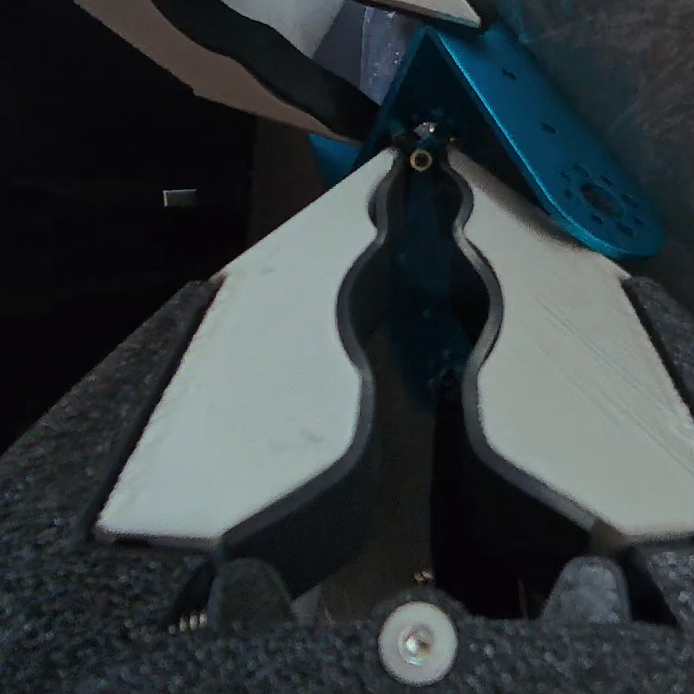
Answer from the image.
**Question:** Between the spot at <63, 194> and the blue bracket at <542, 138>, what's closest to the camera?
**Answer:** The blue bracket at <542, 138>

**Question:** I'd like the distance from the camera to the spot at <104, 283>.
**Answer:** Approximately 0.292 m

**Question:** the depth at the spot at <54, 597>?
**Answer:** Approximately 0.068 m

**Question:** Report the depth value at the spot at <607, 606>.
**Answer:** Approximately 0.060 m

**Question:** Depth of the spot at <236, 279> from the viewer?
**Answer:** Approximately 0.098 m

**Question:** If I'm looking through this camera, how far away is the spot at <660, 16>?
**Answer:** Approximately 0.103 m

